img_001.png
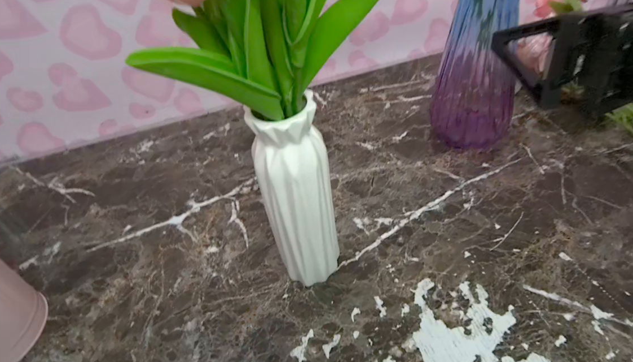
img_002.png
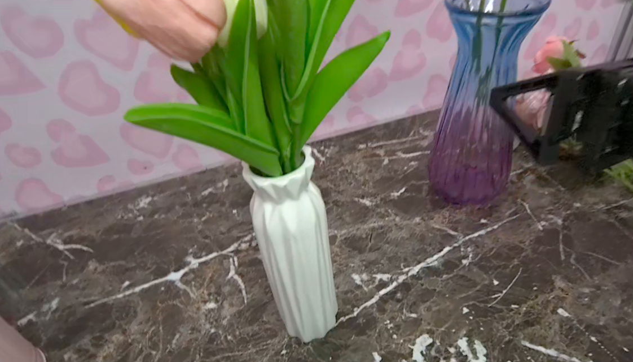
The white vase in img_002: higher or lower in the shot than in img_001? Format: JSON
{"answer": "lower"}

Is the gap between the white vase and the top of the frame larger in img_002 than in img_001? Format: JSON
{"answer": "yes"}

